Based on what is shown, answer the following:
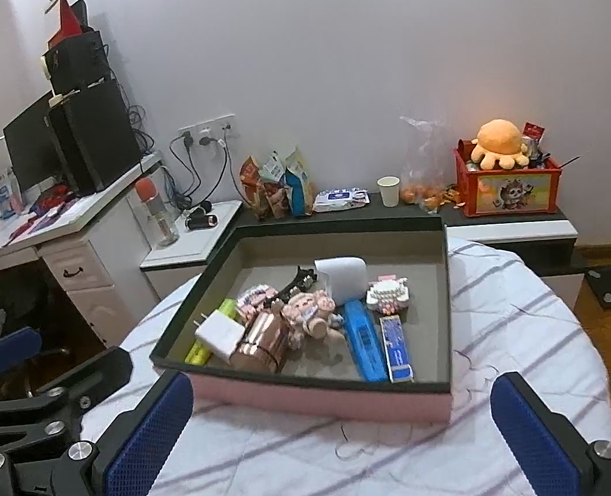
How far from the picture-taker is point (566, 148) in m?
1.030

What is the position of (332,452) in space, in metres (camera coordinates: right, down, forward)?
(0.020, 0.166, 0.257)

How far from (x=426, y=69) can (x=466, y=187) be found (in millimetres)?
416

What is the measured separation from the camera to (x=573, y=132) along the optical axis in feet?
3.243

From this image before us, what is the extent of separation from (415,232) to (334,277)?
125 mm

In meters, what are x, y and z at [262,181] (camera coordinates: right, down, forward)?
(-0.152, -0.237, 1.249)

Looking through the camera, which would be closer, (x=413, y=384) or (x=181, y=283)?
(x=413, y=384)

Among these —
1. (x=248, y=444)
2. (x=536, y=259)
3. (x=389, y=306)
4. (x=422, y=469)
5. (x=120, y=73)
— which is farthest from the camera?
(x=120, y=73)

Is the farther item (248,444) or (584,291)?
(584,291)

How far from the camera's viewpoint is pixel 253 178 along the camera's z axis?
1256mm

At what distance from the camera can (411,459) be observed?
0.767 feet

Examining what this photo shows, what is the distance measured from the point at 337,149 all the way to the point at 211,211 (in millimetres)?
549

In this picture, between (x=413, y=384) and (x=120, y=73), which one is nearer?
(x=413, y=384)

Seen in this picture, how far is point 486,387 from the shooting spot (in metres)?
0.267

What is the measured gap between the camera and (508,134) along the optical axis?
91.8cm

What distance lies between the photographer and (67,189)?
1.261 meters

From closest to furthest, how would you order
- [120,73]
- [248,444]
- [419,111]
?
[248,444]
[419,111]
[120,73]

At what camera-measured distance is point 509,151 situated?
93.6cm

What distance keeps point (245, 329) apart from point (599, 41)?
1.423m

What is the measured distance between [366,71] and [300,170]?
0.414 meters

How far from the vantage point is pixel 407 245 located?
0.432 meters

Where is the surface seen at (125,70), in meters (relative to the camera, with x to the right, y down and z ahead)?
(-0.738, -0.723, 1.186)

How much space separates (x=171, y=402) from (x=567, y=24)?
1.408m
